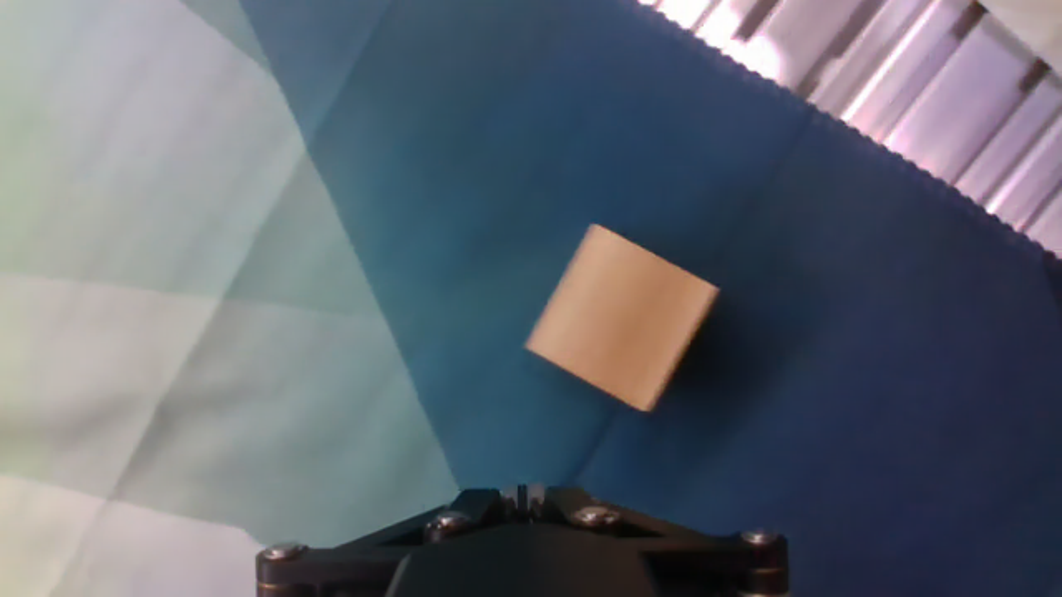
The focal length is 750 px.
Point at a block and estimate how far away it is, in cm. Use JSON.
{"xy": [628, 305], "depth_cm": 32.1}
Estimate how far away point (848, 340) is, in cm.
36.9
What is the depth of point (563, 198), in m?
0.379
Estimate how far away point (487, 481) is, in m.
0.392
